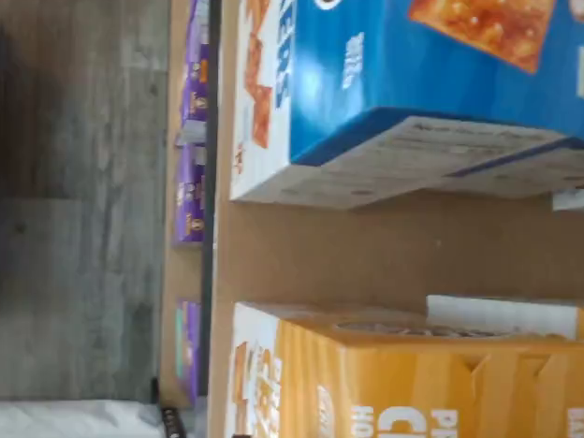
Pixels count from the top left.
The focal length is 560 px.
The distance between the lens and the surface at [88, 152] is 101 centimetres.
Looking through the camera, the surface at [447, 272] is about 37 centimetres away.
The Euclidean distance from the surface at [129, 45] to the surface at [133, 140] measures 18 centimetres.
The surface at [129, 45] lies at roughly 104 centimetres from the camera.
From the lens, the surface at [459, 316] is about 32 centimetres away.
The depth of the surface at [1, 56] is 99 centimetres.
